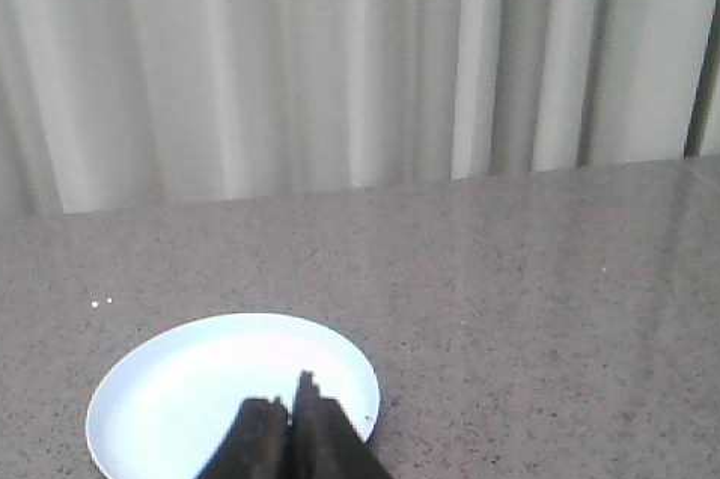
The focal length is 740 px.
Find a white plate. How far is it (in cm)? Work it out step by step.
Position in the image: (163, 407)
Opposite edges: (89, 445), (360, 352)
Apparent size = sqrt((360 - 89)^2 + (445 - 352)^2) = 287 px
Real size: about 18.2 cm
Distance from the camera = focal length * real size / apparent size = 740 * 18.2 / 287 = 46.9 cm
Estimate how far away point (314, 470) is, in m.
0.095
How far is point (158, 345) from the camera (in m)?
0.527
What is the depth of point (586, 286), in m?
0.577
